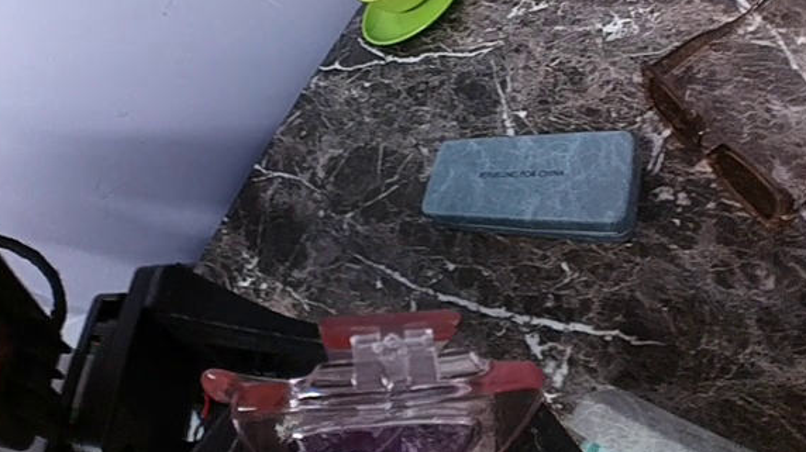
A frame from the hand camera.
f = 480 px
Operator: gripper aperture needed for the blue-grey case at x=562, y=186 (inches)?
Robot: 2.8 in
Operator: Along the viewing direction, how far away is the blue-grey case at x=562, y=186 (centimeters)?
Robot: 29.9 cm
